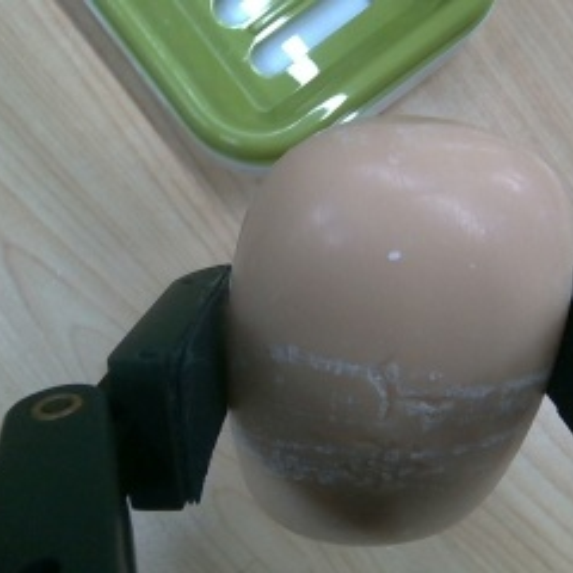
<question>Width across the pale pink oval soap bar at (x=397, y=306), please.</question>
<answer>That'd be about 5.4 cm.</answer>
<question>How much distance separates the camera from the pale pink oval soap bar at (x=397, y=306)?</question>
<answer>Roughly 7.4 cm from the viewpoint.</answer>
